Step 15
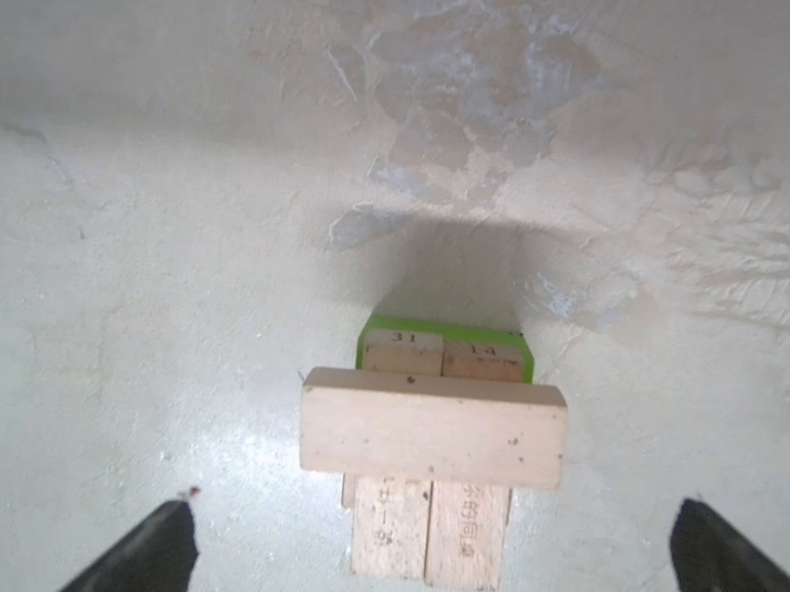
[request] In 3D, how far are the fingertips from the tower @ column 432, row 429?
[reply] Approximately 1.8 inches.
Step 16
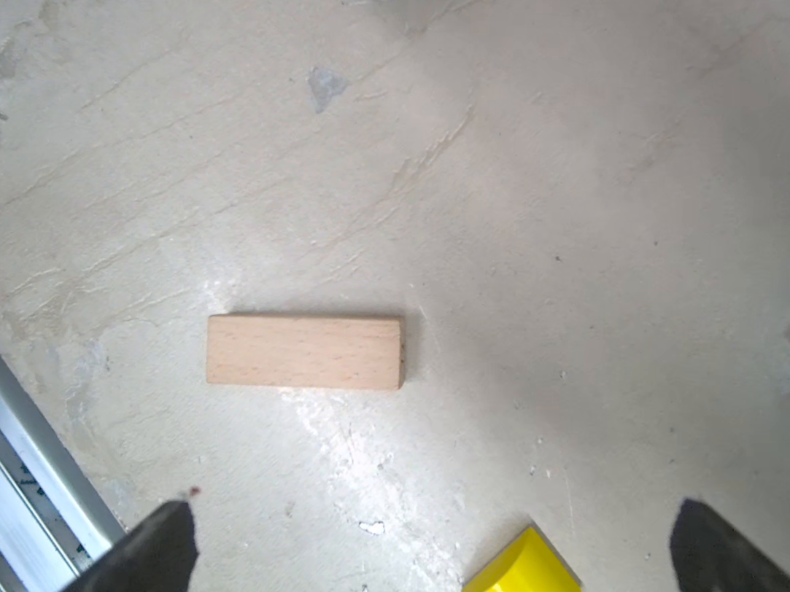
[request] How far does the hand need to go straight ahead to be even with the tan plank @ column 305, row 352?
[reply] Approximately 3.5 inches.
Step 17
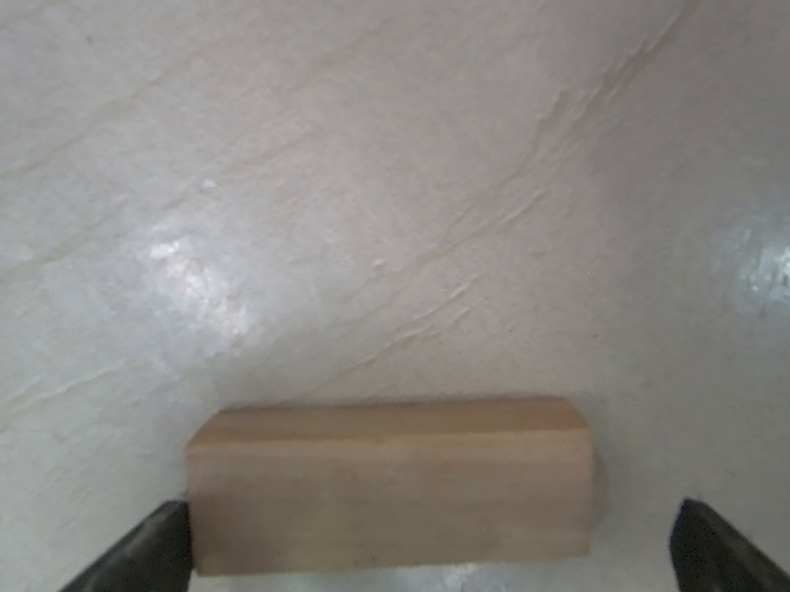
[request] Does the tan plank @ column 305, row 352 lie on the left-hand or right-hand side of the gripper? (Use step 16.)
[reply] Left.
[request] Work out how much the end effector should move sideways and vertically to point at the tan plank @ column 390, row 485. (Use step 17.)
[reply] Left: 0.3 inches / up: 0.4 inches.
